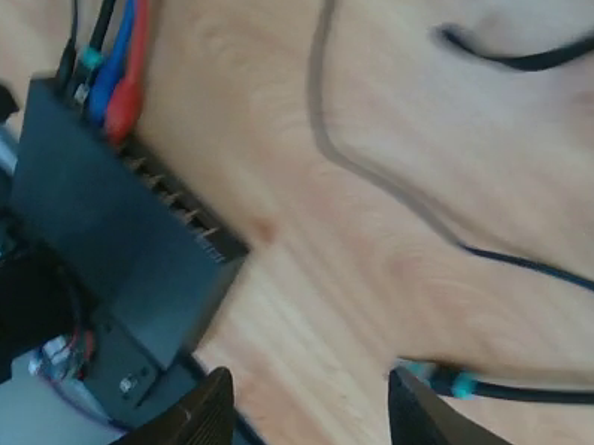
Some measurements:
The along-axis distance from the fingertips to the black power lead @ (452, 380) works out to 6.3 cm.
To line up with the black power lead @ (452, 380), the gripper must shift right.
